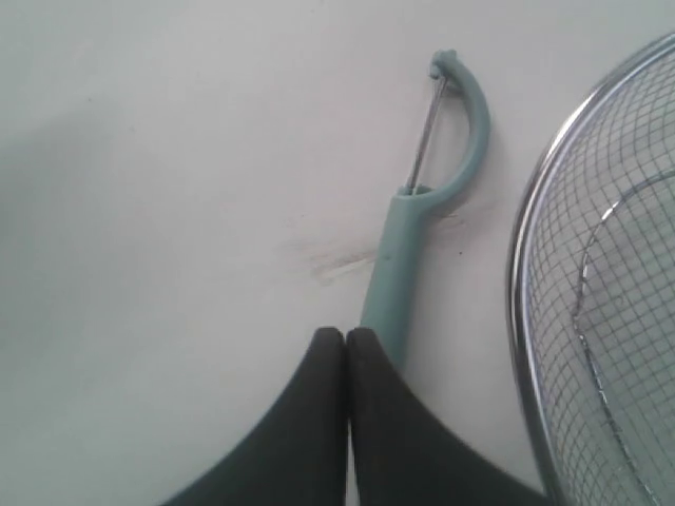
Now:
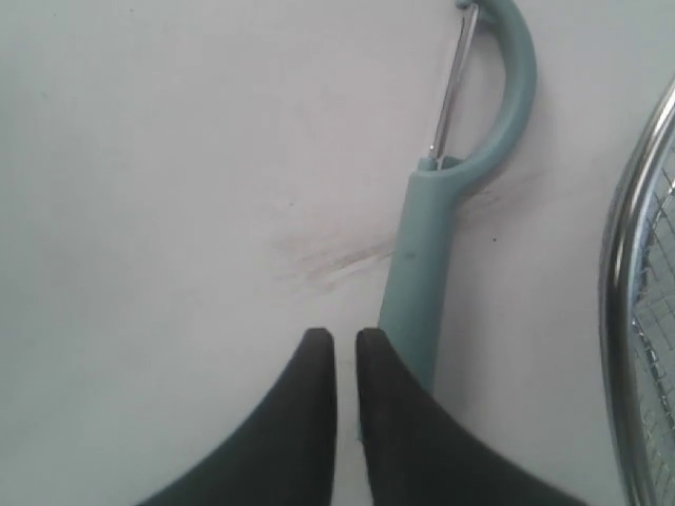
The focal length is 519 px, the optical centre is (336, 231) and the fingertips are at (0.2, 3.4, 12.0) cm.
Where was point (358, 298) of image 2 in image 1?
[350, 291]
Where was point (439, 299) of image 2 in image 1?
[409, 293]
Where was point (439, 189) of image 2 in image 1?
[412, 209]
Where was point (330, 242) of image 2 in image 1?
[330, 247]
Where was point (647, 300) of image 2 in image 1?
[584, 309]
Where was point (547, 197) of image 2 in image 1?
[502, 222]
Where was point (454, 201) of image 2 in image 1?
[423, 219]
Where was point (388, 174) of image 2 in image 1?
[375, 196]
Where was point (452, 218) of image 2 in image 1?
[424, 233]
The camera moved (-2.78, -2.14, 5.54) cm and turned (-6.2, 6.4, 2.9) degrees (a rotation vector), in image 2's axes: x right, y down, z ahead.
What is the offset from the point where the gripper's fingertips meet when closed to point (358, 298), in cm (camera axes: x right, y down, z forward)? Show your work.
Match in image 1: (350, 291)
Lens distortion: small
Without the rotation = (350, 291) rotated by (6.2, -6.4, -2.9) degrees = (294, 235)
Parallax in x = 294 − 358 = -64 px
Pixels from centre = 294 − 336 = -42 px
Depth = (focal length × move right − pixels from centre × move ahead) / parallax = (519 × (-2.78) − (-42) × 5.54) / (-64) = (-1442.82 − (-232.68)) / (-64) = -1210.14 / (-64) = 18.9 cm
Right of the camera = (x − centre x) × depth / focal length = (358 − 336) × 18.9 / 519 = 0.8 cm
Down from the camera = (y − centre y) × depth / focal length = (298 − 231) × 18.9 / 519 = 2.4 cm
Offset = (right, down, depth) − fingertips = (0.8, 2.4, 18.9) − (0.2, 3.4, 12.0) = (0.6, -1.0, 6.9) cm
Between the fingers? no
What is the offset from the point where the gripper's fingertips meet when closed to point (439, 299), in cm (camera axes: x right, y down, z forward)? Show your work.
Match in image 1: (409, 293)
Lens distortion: small
Without the rotation = (409, 293) rotated by (6.2, -6.4, -2.9) degrees = (352, 234)
Parallax in x = 352 − 439 = -87 px
Pixels from centre = 352 − 336 = 16 px
Depth = (focal length × move right − pixels from centre × move ahead) / parallax = (519 × (-2.78) − 16 × 5.54) / (-87) = (-1442.82 − 88.64) / (-87) = -1531.46 / (-87) = 17.6 cm
Right of the camera = (x − centre x) × depth / focal length = (439 − 336) × 17.6 / 519 = 3.5 cm
Down from the camera = (y − centre y) × depth / focal length = (299 − 231) × 17.6 / 519 = 2.3 cm
Offset = (right, down, depth) − fingertips = (3.5, 2.3, 17.6) − (0.2, 3.4, 12.0) = (3.3, -1.1, 5.6) cm
Between the fingers? no
